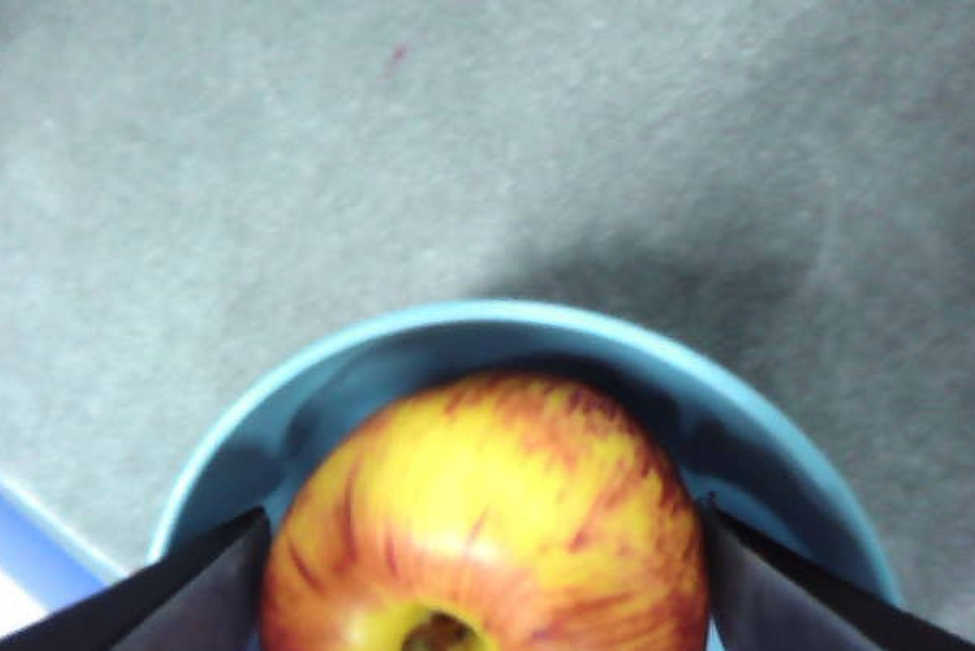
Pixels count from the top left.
Toward the apple at column 488, row 556: must the blue bowl at column 735, row 448 shift left or right in the frame? left
Which vertical direction in the image is the blue bowl at column 735, row 448 from the apple at column 488, row 556? Answer up or down. up
